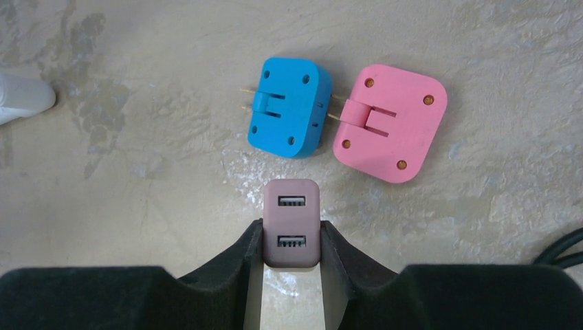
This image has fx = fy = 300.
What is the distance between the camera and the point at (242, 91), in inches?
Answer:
about 9.3 inches
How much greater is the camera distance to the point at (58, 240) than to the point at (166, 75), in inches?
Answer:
about 3.2 inches
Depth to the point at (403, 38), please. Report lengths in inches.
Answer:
about 7.3 inches
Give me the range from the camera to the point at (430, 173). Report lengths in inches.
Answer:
about 7.3 inches
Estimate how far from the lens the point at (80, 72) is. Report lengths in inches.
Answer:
about 12.5 inches
